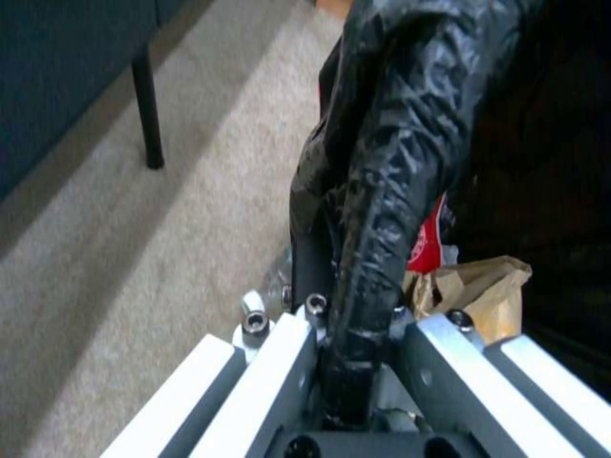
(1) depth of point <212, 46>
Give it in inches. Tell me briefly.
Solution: The estimated depth of point <212, 46> from the camera is 27.0 inches.
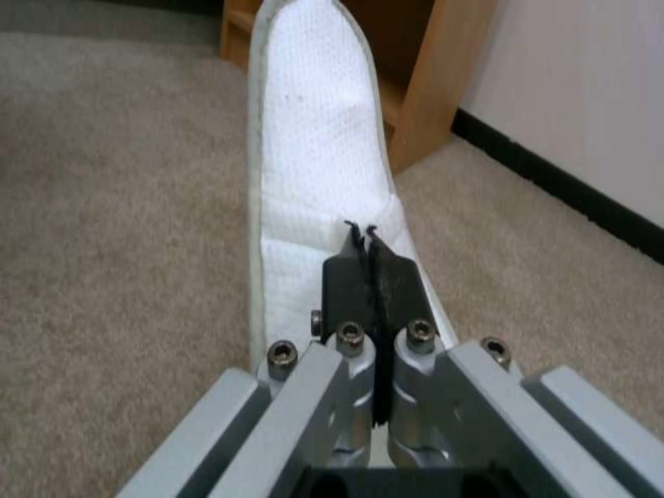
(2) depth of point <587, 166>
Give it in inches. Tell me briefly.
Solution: The estimated depth of point <587, 166> from the camera is 26.8 inches.
